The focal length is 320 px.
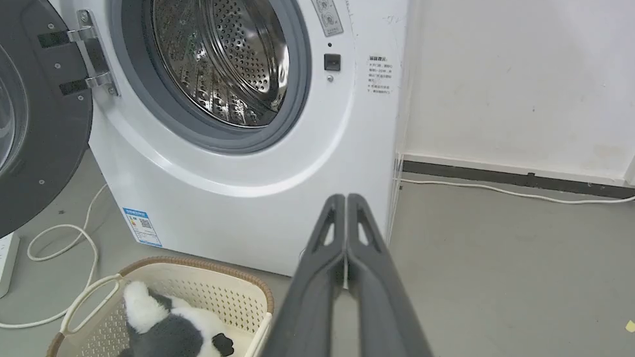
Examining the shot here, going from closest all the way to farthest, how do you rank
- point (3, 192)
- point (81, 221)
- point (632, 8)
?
point (3, 192)
point (632, 8)
point (81, 221)

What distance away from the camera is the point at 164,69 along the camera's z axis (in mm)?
605

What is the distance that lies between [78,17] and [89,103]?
0.447 feet

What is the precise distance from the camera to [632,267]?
0.674m

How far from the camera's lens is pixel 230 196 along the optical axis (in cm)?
60.1

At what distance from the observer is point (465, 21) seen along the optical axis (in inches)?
30.52

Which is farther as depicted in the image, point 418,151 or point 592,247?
point 418,151

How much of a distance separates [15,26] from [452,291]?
2.865 feet

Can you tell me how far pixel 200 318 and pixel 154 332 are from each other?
69 mm

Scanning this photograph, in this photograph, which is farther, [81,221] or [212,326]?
[81,221]

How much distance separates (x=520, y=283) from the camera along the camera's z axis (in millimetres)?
668

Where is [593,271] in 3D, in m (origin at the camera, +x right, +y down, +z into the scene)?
(0.639, 0.215, 0.675)

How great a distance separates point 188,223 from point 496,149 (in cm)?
86.4

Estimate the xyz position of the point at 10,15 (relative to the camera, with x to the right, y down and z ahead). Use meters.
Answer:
(-0.418, -0.222, 0.435)

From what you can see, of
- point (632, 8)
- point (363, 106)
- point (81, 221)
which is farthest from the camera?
point (81, 221)

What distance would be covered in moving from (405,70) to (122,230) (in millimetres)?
852

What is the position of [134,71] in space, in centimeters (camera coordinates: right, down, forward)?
(-30.5, -17.8, 54.4)

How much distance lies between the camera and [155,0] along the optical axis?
0.545 metres

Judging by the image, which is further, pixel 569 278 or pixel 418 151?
pixel 418 151

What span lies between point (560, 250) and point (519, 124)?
1.170ft

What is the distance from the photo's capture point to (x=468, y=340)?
0.573 metres

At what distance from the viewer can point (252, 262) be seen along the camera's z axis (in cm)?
69.8

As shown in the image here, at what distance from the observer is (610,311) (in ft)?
1.933
